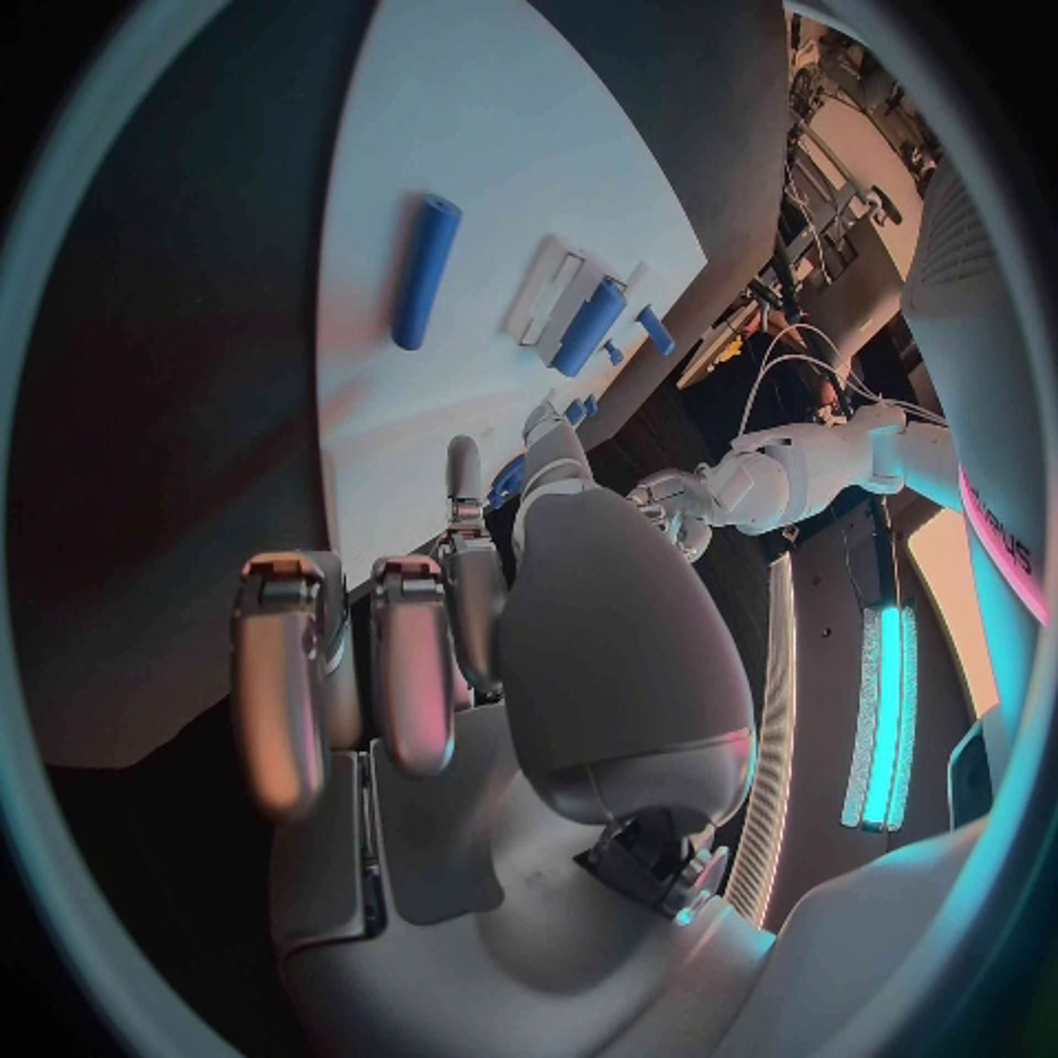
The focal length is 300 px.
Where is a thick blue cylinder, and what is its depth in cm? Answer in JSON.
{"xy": [605, 307], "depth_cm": 15.8}
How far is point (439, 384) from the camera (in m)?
0.163
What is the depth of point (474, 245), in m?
0.104
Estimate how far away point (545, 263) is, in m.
0.131
